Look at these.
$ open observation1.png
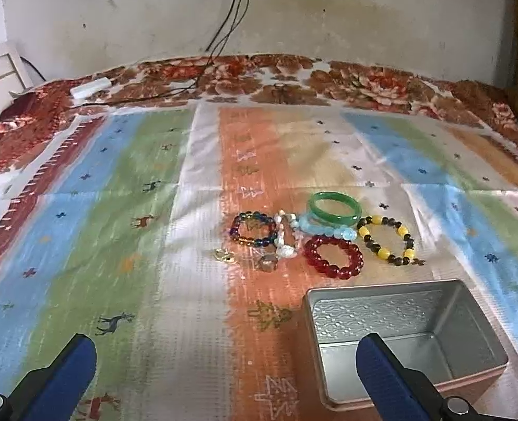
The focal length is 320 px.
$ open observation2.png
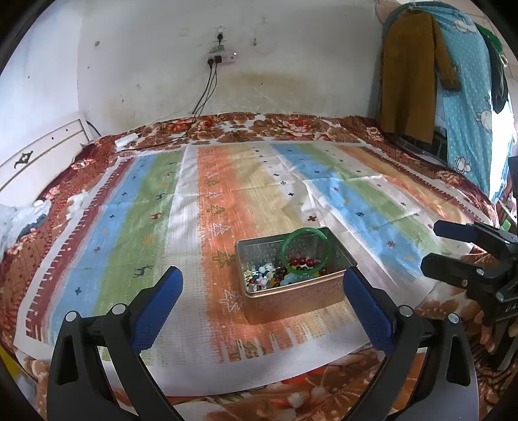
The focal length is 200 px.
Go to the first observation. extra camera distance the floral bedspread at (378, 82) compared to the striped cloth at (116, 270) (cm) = 69.3
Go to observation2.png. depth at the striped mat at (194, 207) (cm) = 44.3
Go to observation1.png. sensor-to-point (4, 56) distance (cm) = 85.0
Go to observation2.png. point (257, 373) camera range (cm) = 17.0
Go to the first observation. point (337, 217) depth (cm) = 39.8
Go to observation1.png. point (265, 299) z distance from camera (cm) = 29.7
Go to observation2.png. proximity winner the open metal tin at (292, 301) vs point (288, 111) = open metal tin at (292, 301)
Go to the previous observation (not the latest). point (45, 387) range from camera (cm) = 6.1
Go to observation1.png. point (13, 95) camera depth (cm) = 89.6
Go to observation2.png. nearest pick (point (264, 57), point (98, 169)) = point (98, 169)
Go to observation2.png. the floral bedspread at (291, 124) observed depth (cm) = 106.7
